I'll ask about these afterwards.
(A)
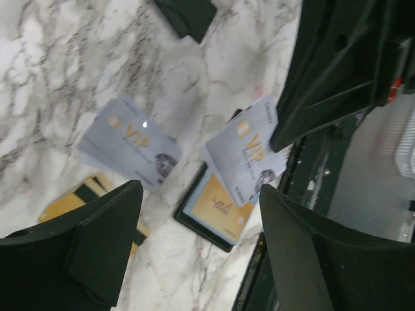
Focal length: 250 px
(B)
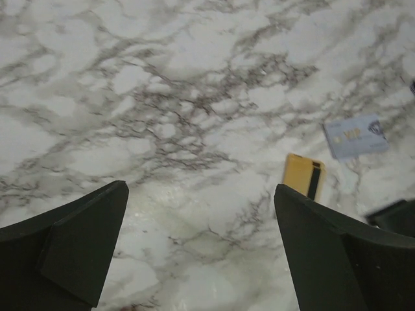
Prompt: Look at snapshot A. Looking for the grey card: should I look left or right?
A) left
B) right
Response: A) left

